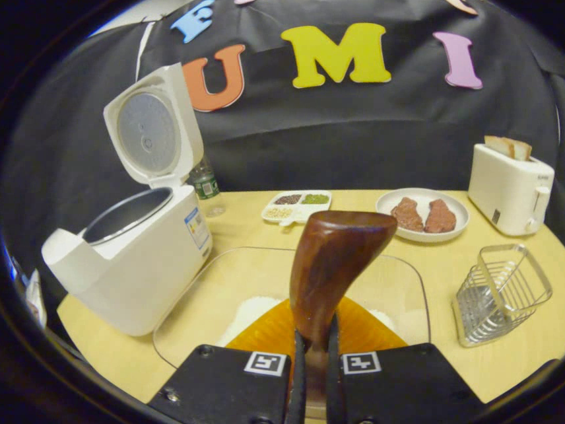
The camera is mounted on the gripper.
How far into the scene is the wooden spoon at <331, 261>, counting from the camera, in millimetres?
71 mm.

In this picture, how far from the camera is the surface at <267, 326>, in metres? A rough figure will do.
Maybe 0.10 m.

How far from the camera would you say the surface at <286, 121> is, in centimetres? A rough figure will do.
Estimated at 69 cm.

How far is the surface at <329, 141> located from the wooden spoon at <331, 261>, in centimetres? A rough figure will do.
I'd say 70 cm.

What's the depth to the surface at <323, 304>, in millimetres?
Its depth is about 80 mm.

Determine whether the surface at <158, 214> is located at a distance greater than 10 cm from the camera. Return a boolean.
true

